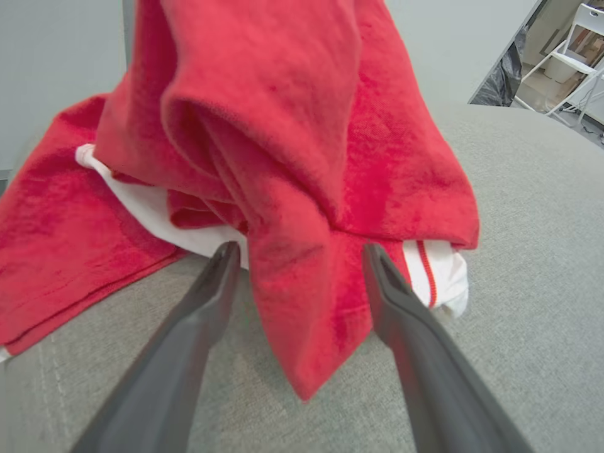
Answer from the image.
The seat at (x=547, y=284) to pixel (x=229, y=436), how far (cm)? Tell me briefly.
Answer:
Just about 25.8 centimeters.
